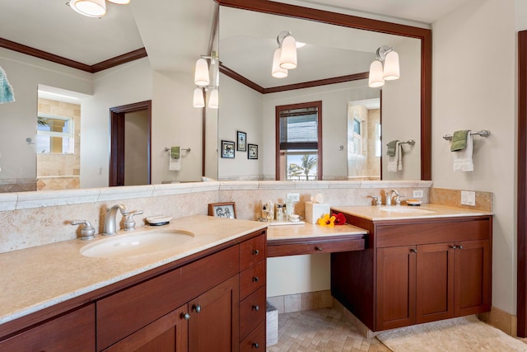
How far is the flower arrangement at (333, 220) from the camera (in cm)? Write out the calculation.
Edges: (317, 221), (346, 219)
Actual size: about 22.6 cm
Apparent size = sqrt((346 - 317)^2 + (221 - 219)^2) = 29 px
Focal length: about 270 px
Distance from the camera = focal length * actual size / apparent size = 270 * 22.6 / 29 = 210.4 cm
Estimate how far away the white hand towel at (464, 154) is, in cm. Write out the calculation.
Edges: (467, 132), (468, 171)
Actual size: about 32.1 cm
Apparent size = sqrt((468 - 467)^2 + (171 - 132)^2) = 39 px
Distance from the camera = focal length * actual size / apparent size = 270 * 32.1 / 39 = 222.2 cm
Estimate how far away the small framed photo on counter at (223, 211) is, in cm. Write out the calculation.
Edges: (207, 210), (235, 210)
Actual size: about 20.7 cm
Apparent size = 235 - 207 = 28 px
Distance from the camera = focal length * actual size / apparent size = 270 * 20.7 / 28 = 199.6 cm
